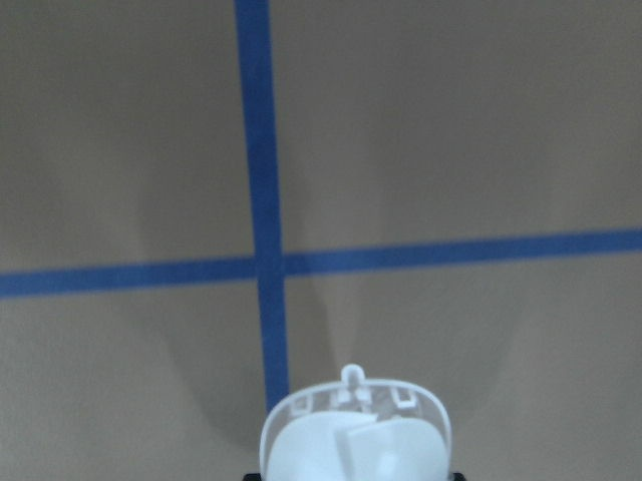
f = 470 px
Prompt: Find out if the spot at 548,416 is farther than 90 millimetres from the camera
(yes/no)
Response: yes

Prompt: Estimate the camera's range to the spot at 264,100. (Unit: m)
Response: 0.155 metres

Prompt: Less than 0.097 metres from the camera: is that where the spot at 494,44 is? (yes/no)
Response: no

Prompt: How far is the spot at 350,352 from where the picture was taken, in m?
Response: 0.192 metres

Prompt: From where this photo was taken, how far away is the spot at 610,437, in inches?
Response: 8.8 inches

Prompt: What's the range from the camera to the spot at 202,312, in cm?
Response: 18.0 centimetres

